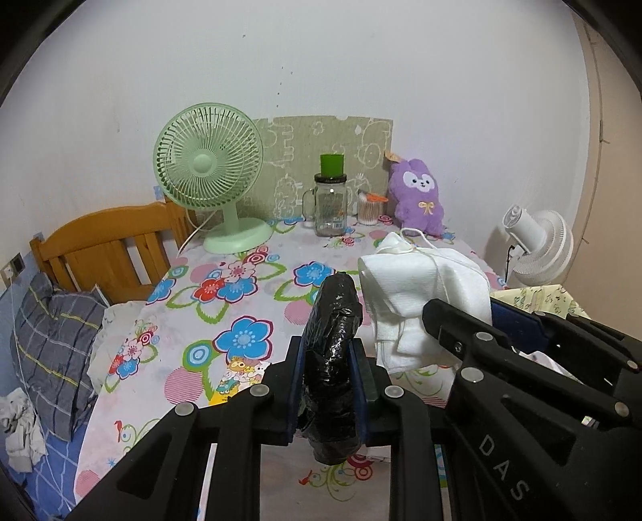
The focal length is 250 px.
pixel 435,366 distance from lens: 270 mm.
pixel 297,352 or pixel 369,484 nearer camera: Pixel 297,352.
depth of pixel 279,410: 69 mm.
